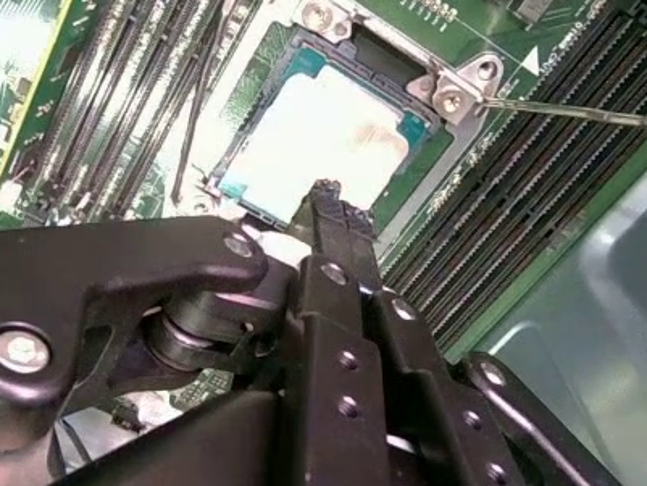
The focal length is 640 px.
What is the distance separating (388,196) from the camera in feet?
0.693

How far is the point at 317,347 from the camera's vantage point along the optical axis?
0.091 m

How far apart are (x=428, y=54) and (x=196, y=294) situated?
0.117m

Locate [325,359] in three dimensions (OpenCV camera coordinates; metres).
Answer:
(0.000, 0.016, 0.089)

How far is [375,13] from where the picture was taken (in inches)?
7.32

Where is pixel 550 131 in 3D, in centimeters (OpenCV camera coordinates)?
(6.8, -3.3, 20.0)

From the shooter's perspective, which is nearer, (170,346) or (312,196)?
(170,346)

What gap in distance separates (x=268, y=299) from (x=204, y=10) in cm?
10.6

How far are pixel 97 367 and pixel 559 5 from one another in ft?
0.527

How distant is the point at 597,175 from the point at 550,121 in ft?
0.077

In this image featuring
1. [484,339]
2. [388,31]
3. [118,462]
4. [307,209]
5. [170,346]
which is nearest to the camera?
[118,462]

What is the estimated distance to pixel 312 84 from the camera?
0.613 feet

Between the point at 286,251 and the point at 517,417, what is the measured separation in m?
0.057

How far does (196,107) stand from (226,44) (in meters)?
0.021

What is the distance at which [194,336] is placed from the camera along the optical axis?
0.352ft

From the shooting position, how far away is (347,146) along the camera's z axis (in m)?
0.196

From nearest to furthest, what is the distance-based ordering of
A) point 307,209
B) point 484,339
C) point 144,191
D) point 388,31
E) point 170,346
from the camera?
point 170,346 → point 307,209 → point 388,31 → point 144,191 → point 484,339

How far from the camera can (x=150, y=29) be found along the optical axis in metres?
0.183

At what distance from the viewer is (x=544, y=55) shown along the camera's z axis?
0.634 feet

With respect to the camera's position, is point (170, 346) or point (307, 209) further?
point (307, 209)

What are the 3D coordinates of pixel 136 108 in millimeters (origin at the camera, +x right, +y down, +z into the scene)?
(-57, -41, 194)

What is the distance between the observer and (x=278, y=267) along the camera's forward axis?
12.3cm
